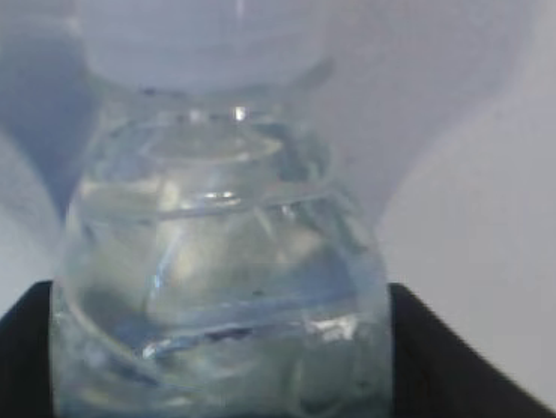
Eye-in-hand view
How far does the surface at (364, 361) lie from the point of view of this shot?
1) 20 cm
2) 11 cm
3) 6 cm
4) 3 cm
2
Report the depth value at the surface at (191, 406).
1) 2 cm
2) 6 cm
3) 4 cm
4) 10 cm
4
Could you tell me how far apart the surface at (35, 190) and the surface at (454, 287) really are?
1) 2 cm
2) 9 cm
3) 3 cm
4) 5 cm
2
